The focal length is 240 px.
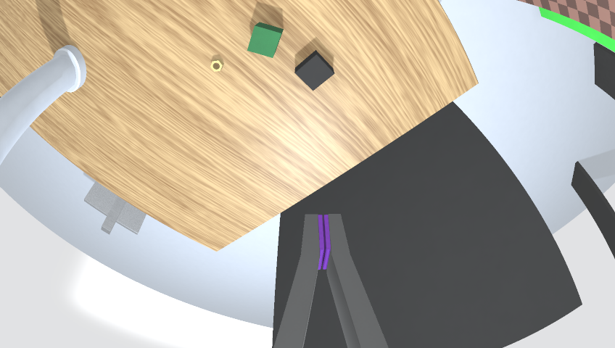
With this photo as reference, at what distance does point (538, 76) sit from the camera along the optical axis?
94.7 centimetres

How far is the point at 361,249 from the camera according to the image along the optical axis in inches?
24.62

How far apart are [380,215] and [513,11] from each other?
1282mm

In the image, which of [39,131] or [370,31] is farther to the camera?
[39,131]

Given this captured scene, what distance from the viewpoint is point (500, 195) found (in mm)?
415

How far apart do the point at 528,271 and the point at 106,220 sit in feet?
5.684

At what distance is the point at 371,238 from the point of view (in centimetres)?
62.3

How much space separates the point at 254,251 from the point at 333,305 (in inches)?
68.58

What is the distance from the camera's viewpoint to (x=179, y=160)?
1.410 ft

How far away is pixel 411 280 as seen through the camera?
473 millimetres

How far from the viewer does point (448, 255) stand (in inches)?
17.45

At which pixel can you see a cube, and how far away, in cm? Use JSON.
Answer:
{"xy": [265, 39], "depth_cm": 25.9}

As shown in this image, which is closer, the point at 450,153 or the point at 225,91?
the point at 225,91

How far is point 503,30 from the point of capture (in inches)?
32.20

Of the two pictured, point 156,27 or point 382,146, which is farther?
point 382,146

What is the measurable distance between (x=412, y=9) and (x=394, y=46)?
0.060 meters

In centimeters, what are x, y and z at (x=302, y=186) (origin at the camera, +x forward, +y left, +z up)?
(48.0, 1.1, -2.5)

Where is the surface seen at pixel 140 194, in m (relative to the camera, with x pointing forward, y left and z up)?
(0.500, 0.408, -0.051)

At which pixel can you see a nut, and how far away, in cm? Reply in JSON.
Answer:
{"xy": [215, 67], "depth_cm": 30.8}

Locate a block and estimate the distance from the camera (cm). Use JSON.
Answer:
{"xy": [314, 70], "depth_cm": 29.9}
